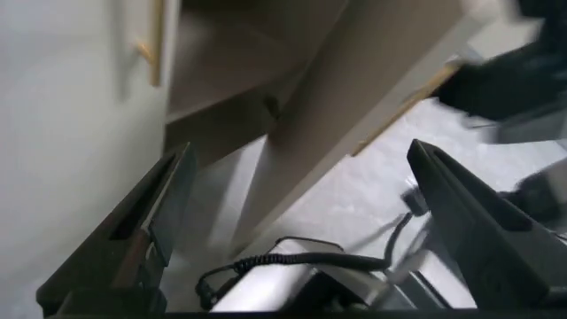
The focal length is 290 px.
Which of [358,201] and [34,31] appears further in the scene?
[358,201]

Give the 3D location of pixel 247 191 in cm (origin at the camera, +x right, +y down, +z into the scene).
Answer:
(-10.7, 9.1, 88.3)

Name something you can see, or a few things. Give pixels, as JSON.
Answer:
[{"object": "open door", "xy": [355, 115]}]

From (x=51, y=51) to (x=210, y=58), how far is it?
0.35m

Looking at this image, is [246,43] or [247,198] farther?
[247,198]

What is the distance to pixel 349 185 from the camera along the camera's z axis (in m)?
1.05

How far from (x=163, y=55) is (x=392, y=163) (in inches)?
43.23

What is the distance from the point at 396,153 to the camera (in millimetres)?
1250

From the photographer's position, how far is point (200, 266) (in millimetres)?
741

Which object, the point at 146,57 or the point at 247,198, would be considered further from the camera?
the point at 247,198

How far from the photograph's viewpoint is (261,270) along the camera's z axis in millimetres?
523

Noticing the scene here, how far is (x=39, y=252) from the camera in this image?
1.493ft

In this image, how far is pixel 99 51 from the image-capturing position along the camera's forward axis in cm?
24.6

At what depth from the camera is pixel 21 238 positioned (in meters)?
0.39

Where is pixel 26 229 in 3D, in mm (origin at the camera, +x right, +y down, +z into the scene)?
(-340, 90, 377)

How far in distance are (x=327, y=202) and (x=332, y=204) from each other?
2.3 centimetres

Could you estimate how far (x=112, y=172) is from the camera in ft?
1.39

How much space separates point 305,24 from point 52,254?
0.65m
